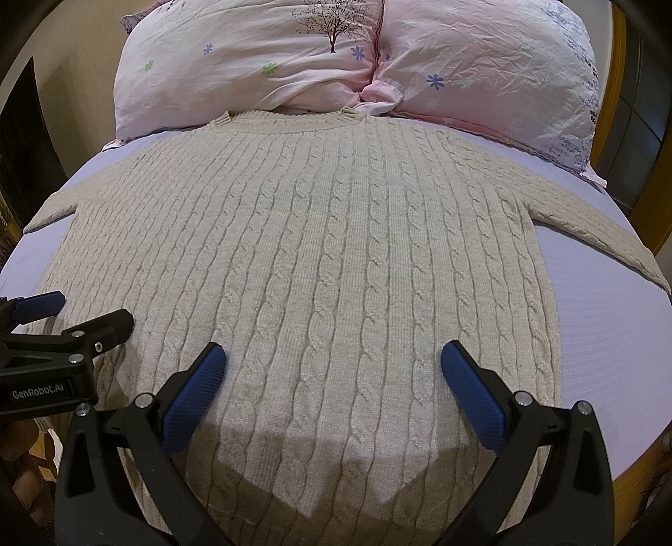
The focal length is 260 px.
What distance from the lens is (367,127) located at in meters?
0.272

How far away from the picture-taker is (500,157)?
9.96 inches

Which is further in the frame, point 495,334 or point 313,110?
point 313,110

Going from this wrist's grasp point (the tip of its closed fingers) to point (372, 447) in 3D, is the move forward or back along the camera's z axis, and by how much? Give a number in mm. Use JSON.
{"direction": "back", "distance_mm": 25}

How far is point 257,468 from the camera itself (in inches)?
3.81

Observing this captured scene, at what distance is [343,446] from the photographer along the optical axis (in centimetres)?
10.5

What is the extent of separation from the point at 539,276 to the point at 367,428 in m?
0.163

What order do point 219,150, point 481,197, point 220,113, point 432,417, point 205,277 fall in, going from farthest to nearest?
point 220,113
point 219,150
point 481,197
point 205,277
point 432,417

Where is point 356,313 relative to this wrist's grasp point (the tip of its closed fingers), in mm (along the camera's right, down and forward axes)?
(12, -15, 15)

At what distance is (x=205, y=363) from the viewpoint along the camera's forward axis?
0.102 m

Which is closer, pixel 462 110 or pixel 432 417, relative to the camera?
pixel 432 417

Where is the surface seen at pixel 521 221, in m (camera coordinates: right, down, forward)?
(0.168, -0.047, 0.182)

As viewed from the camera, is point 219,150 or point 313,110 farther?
point 313,110

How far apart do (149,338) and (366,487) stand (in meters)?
0.150

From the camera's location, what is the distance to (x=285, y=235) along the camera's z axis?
0.575ft

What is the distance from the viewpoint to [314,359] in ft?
0.426

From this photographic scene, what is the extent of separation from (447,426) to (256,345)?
111 millimetres

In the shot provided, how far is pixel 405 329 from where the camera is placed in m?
0.138

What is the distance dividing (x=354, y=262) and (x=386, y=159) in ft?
0.421

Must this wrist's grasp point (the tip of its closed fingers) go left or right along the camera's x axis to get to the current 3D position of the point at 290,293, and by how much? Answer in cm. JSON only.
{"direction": "left", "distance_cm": 2.6}

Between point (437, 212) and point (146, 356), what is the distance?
229 millimetres

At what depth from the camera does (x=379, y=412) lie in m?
0.114

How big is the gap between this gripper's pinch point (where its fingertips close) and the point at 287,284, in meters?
0.049

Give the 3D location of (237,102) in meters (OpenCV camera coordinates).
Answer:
(-0.143, -0.258, 0.305)

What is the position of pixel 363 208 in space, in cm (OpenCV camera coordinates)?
(2.2, -5.0, 19.0)

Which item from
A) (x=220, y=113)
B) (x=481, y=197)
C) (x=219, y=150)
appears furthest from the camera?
(x=220, y=113)

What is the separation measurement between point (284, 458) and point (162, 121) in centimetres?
49.8
